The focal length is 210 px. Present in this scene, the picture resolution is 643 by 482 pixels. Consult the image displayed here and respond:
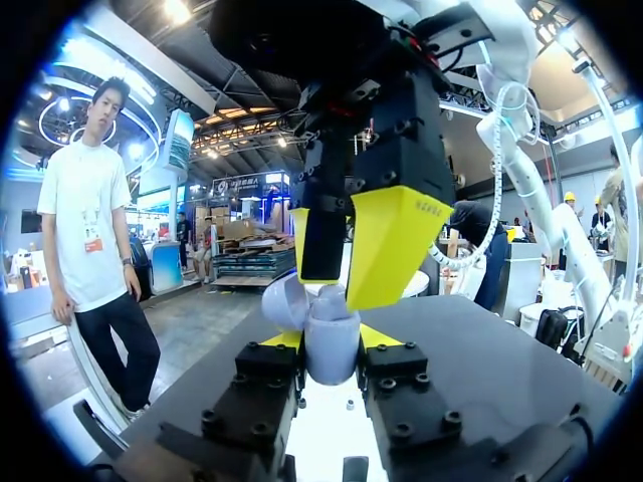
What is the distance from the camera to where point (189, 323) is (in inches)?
65.03

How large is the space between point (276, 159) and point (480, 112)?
4.866m

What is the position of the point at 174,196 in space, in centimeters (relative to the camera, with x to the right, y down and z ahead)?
(-251.2, -79.5, 264.1)

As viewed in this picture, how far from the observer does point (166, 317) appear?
168.2 cm

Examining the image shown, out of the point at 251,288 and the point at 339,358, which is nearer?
the point at 339,358

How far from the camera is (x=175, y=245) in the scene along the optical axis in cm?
234.2

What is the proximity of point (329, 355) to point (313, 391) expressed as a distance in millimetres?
223

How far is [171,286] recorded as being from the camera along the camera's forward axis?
2.254 metres

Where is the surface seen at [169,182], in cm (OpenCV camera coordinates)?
(-279.6, -110.0, 274.5)

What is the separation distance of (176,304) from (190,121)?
9.098ft

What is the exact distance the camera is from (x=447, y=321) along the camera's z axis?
0.440 metres

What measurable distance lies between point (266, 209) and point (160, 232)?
2.840m

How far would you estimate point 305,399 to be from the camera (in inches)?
8.63

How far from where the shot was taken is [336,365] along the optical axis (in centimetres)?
7.5

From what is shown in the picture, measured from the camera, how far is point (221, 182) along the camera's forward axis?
5.004m

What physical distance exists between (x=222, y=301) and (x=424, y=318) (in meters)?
2.568

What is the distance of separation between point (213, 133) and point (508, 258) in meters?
6.471

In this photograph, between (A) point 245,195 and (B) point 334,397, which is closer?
(B) point 334,397

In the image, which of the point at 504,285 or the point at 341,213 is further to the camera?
the point at 504,285

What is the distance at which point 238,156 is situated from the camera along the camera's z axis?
510.3 cm

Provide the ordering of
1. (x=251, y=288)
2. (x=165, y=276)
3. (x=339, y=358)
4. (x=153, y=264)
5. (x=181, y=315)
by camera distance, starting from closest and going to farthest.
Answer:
1. (x=339, y=358)
2. (x=181, y=315)
3. (x=153, y=264)
4. (x=165, y=276)
5. (x=251, y=288)

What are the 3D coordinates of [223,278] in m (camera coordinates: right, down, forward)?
(-1.576, 0.480, 2.793)

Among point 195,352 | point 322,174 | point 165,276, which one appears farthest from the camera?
point 165,276
